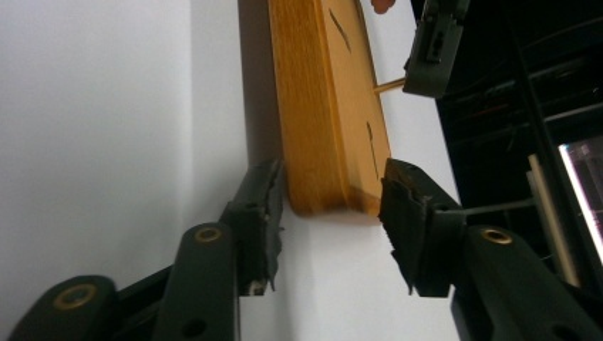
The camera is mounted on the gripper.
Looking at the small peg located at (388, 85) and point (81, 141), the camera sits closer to point (81, 141).
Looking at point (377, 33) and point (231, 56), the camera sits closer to point (231, 56).
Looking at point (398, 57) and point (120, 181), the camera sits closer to point (120, 181).
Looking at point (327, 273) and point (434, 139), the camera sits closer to point (327, 273).
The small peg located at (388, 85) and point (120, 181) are seventeen centimetres apart.
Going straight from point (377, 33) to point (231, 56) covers twenty-three centimetres.
